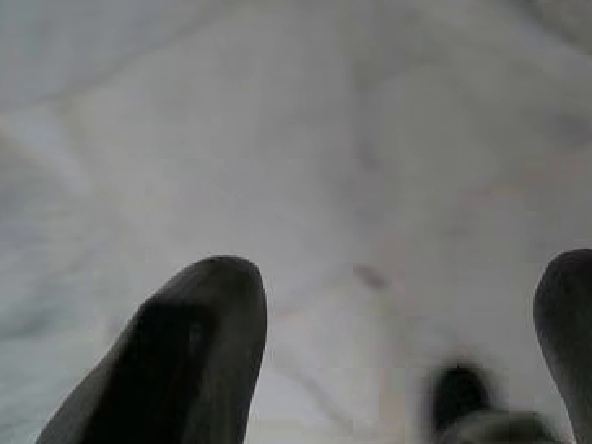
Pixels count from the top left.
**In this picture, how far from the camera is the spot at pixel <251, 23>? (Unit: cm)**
83.0 cm

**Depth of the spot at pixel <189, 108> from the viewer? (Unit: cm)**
82.0 cm

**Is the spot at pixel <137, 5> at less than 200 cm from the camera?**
Yes

